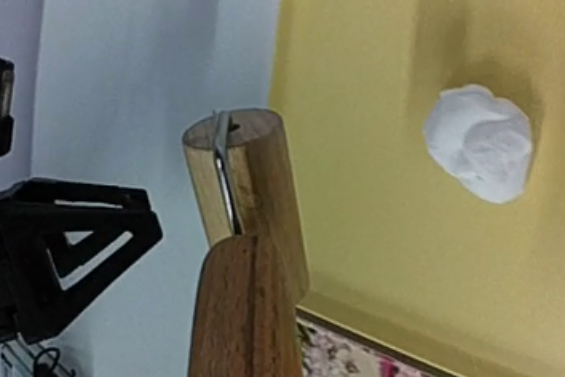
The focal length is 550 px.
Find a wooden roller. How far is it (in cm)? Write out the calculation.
Position in the image: (254, 149)
Edges: (202, 218), (295, 202)
Span in the image = sqrt((295 - 202)^2 + (218 - 202)^2) = 94 px
Real span: about 2.7 cm
Distance from the camera = focal length * real span / span in the image = 550 * 2.7 / 94 = 15.8 cm
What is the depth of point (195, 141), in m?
0.15
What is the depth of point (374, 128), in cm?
31.3
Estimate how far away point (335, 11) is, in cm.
32.6
